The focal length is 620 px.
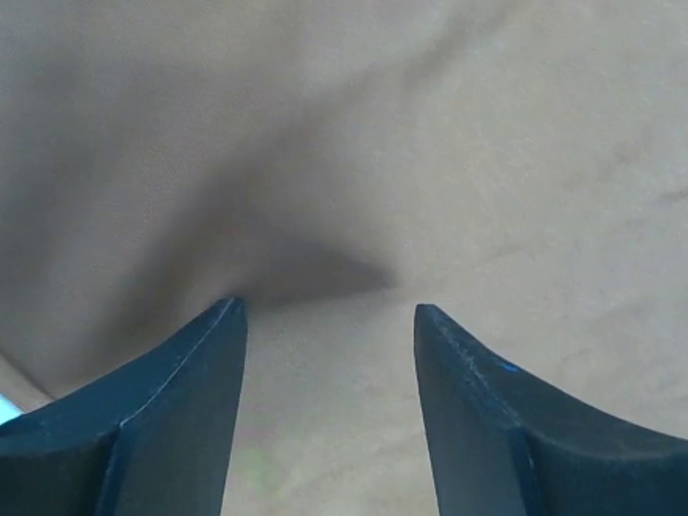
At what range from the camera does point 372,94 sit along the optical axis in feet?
0.456

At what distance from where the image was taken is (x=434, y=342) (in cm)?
12.0

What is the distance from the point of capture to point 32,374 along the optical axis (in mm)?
142

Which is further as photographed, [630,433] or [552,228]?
[552,228]

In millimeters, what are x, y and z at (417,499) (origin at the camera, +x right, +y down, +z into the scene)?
(24, 78, 201)

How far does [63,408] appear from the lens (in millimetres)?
83

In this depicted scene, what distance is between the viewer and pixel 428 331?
5.10 inches

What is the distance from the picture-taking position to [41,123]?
0.395 feet

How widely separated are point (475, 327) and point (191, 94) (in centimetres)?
10.2

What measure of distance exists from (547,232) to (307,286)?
6.9 centimetres

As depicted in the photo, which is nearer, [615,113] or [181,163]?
[181,163]

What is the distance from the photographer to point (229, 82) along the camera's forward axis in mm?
128

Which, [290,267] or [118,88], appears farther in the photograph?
[290,267]

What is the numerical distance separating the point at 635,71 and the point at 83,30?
0.435 ft

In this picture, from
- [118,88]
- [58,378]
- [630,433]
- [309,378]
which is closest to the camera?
[630,433]

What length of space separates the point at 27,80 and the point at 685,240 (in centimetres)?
18.4

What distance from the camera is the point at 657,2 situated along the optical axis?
0.151 m

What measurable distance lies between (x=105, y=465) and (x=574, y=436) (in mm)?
52

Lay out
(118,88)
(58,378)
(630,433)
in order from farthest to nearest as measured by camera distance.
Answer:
(58,378), (118,88), (630,433)

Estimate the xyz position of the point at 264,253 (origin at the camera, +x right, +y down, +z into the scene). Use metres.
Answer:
(-0.019, -0.001, 0.147)

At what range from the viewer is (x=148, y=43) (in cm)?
12.0

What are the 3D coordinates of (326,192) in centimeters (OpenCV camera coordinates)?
(-0.4, -1.6, 14.5)

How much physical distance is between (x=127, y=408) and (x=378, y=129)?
87 mm
